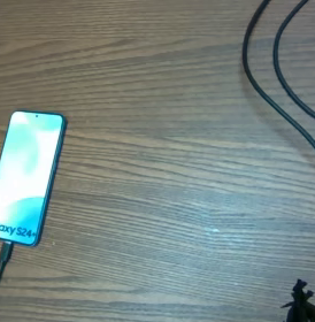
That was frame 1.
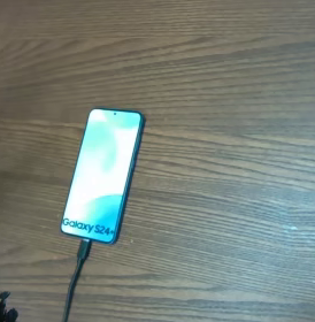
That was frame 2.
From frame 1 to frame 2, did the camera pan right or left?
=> left
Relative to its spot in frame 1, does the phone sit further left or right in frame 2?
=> right
